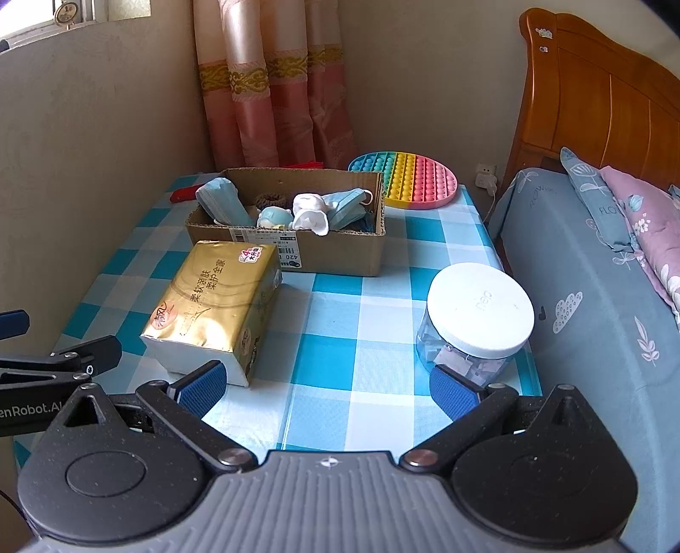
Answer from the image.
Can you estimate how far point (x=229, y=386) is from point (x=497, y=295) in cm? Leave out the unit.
25.4

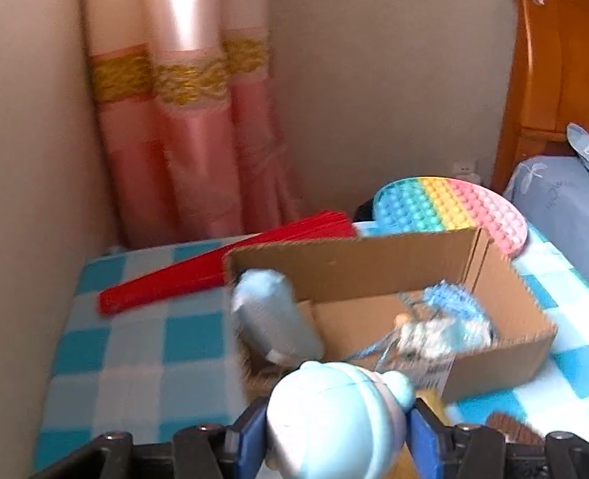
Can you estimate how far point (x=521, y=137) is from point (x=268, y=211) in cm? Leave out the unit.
74.1

